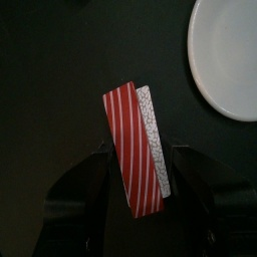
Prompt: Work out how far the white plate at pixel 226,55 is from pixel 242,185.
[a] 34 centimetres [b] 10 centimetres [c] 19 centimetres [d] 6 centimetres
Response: [b]

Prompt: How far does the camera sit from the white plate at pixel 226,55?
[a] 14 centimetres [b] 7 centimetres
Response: [a]

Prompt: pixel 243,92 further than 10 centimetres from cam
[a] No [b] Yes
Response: [b]

